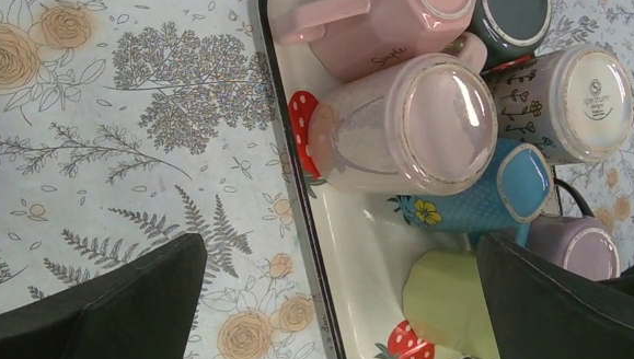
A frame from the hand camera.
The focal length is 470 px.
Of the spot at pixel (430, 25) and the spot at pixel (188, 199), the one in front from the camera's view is the spot at pixel (430, 25).
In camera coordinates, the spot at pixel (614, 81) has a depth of 13 in.
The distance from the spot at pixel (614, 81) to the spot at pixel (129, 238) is 14 in.
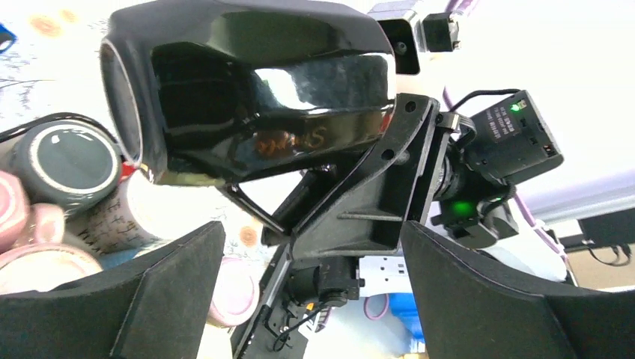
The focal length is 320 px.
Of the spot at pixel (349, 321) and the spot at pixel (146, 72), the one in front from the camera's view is the spot at pixel (146, 72).
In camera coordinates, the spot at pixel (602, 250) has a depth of 32 in.
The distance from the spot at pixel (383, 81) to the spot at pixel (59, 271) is 11 in.
